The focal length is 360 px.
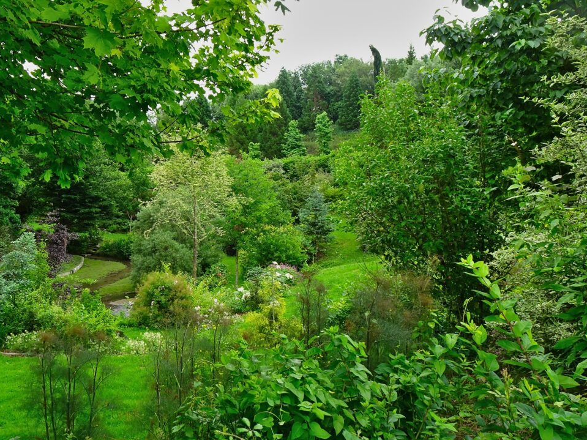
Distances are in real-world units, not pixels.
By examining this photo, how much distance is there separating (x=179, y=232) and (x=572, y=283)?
14988 millimetres

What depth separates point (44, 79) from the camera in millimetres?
3173

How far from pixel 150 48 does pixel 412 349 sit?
3.23 m

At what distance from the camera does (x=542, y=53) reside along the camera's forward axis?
12.5 feet

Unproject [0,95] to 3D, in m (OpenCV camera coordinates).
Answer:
(-2.47, -1.05, 3.01)

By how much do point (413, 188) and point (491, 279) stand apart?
141 centimetres

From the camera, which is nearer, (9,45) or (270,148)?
(9,45)

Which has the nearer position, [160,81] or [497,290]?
[497,290]

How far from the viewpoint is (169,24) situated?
8.20 feet

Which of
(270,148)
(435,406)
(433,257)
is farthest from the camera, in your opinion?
(270,148)

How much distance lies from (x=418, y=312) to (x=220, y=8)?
322cm

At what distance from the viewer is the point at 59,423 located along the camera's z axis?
8.81 ft

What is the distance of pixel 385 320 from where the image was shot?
3171mm

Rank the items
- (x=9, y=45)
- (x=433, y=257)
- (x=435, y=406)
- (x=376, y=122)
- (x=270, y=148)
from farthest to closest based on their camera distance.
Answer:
(x=270, y=148)
(x=376, y=122)
(x=433, y=257)
(x=9, y=45)
(x=435, y=406)

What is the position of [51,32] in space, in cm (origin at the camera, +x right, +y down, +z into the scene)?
(-188, -146, 278)

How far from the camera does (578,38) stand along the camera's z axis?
133 inches

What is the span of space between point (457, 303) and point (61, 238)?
49.3 ft

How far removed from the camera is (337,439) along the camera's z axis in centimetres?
154

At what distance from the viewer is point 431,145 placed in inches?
166

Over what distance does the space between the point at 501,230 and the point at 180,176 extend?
1133cm

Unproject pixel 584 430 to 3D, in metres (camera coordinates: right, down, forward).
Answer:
(0.86, 0.62, 1.07)

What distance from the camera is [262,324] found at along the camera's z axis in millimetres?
5869

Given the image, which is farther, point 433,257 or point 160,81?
point 433,257
